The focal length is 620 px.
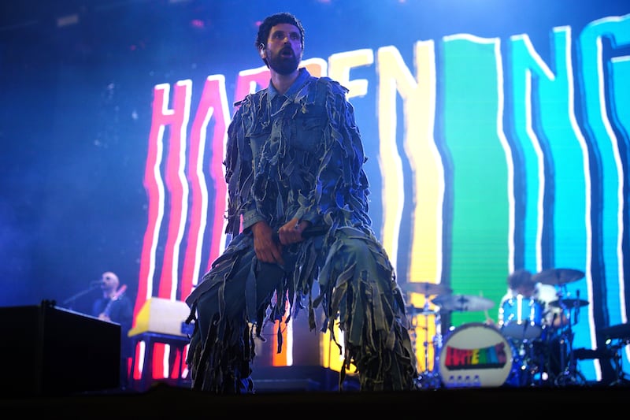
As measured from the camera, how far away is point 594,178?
19.4ft

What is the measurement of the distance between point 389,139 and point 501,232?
1467 millimetres

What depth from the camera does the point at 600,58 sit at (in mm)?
6145

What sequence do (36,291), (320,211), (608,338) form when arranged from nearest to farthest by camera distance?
(320,211) → (608,338) → (36,291)

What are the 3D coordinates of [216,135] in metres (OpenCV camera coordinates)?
(-1.11, -0.84, 6.98)

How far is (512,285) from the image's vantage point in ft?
19.1

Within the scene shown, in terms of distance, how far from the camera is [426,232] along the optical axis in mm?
6191

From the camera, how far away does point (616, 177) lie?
5871 mm

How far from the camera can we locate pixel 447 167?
6230mm

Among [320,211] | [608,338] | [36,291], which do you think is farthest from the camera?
[36,291]

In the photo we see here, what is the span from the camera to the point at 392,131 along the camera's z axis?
6445mm

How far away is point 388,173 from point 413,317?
1.47m

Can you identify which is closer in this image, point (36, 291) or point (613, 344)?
point (613, 344)

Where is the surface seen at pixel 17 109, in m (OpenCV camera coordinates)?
(-3.60, -1.22, 7.50)

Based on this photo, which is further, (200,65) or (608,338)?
(200,65)

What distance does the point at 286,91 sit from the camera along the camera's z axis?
7.95 ft

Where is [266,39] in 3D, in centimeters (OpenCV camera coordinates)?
(-19, -68, 246)

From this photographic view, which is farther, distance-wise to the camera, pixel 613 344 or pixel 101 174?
pixel 101 174

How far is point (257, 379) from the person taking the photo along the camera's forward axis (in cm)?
502

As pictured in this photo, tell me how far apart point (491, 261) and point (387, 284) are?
4.21 metres

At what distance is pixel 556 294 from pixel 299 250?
435 centimetres

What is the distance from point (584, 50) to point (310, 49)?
283cm

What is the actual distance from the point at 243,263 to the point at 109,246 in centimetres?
530
